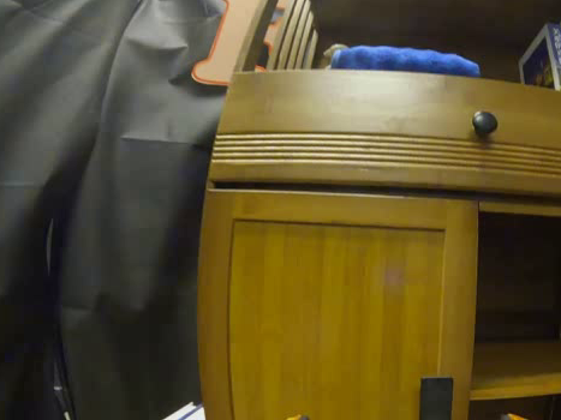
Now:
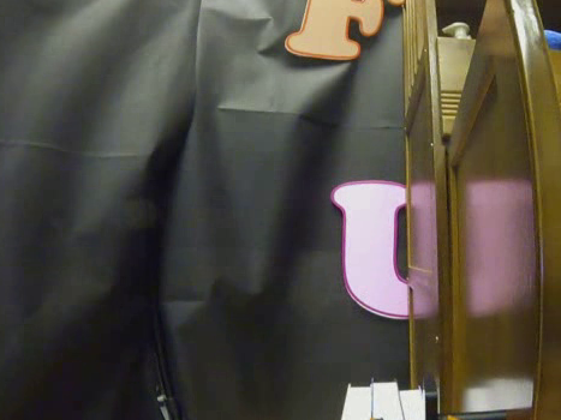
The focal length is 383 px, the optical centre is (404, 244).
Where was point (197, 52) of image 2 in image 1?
[108, 84]
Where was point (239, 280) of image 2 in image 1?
[121, 296]
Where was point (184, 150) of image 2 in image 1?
[84, 176]
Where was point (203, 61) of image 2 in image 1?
[113, 93]
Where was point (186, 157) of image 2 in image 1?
[85, 183]
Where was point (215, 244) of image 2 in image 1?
[102, 262]
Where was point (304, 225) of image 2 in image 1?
[190, 248]
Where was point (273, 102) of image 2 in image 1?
[171, 131]
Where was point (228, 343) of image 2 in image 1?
[111, 350]
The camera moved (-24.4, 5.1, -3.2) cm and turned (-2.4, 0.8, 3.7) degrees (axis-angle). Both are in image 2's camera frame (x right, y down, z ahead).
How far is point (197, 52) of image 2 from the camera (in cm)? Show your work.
Same point in image 1: (108, 84)
Lens distortion: too large to triangulate
Estimated depth: about 54.3 cm
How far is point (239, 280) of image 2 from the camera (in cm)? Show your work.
Same point in image 1: (121, 296)
Lens distortion: too large to triangulate
Estimated depth: about 58.6 cm
